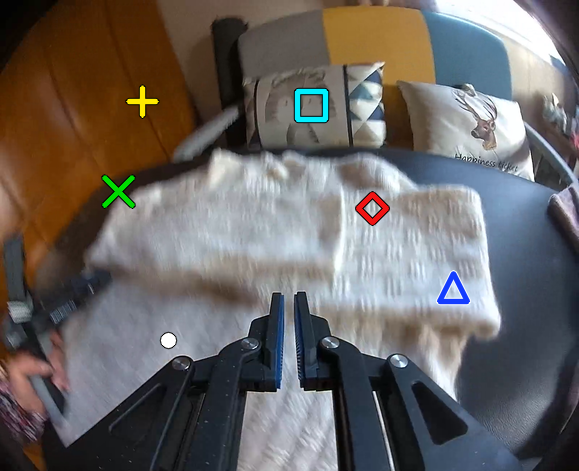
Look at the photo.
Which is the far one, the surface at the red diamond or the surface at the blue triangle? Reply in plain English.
Between the surface at the red diamond and the surface at the blue triangle, the greater distance from the camera belongs to the surface at the red diamond.
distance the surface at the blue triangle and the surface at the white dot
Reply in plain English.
A straight line from the surface at the blue triangle to the surface at the white dot would be 0.221 m long.
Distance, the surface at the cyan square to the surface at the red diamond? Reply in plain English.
As the crow flies, the surface at the cyan square to the surface at the red diamond is 0.596 m.
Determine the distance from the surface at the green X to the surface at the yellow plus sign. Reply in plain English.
Measured in 3D, the distance from the surface at the green X to the surface at the yellow plus sign is 0.713 m.
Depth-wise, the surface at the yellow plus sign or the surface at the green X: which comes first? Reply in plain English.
Between the surface at the yellow plus sign and the surface at the green X, the lens is nearest to the surface at the green X.
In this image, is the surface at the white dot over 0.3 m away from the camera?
No
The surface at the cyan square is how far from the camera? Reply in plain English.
The distance between the lens and the surface at the cyan square is 0.612 m.
